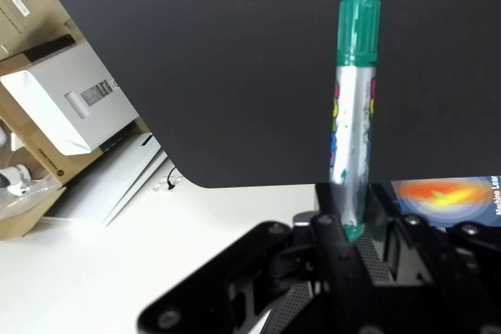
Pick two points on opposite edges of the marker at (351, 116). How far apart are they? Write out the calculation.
Actual size ≈ 1.8 cm
Endpoints: (333, 116), (371, 118)
Size in pixels = √((371 - 333)² + (118 - 116)²) = 38 px
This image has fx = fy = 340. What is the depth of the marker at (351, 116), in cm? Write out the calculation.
Distance = focal length × actual size / size in pixels = 340 × 1.8 / 38 = 16.1 cm
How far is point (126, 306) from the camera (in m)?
1.116
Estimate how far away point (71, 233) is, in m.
1.618
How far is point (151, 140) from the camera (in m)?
1.838
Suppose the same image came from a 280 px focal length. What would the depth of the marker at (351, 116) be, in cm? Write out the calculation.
Distance = focal length × actual size / size in pixels = 280 × 1.8 / 38 = 13.3 cm
